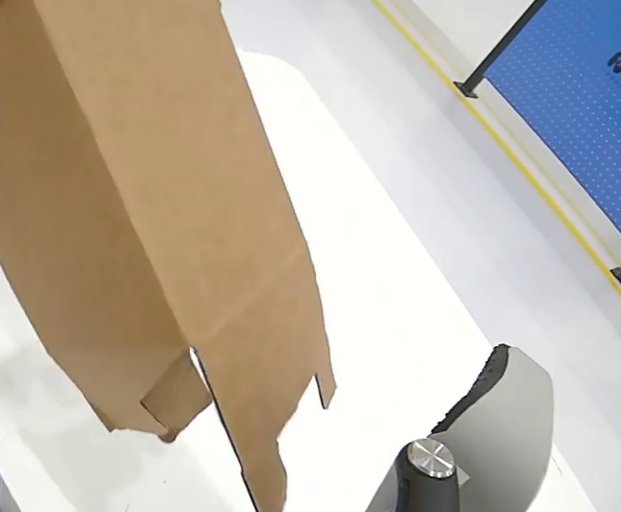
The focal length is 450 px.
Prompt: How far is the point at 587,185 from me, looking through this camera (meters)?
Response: 2.84

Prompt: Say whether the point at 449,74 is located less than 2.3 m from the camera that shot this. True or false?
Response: false

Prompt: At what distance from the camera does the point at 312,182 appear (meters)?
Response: 0.55

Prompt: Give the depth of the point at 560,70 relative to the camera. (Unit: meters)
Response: 2.87

